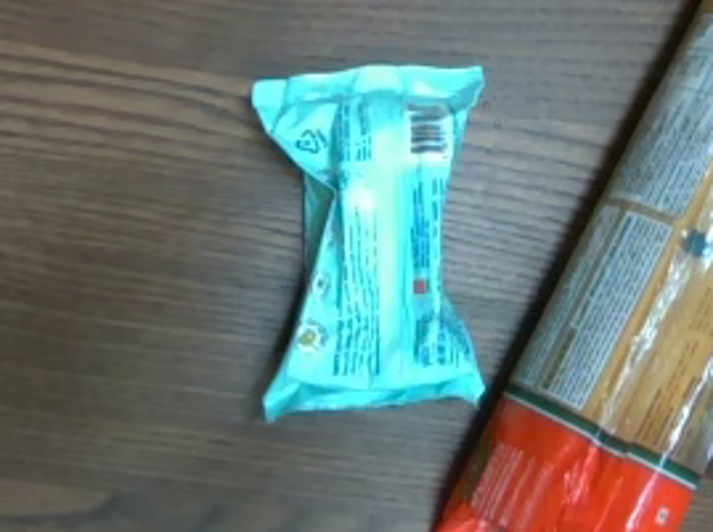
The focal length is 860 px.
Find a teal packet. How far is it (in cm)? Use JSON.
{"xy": [369, 123], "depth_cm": 30.2}
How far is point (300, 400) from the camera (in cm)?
30.7
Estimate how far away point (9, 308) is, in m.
0.320
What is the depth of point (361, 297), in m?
0.301
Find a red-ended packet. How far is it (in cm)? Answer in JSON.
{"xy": [711, 215], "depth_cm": 30.4}
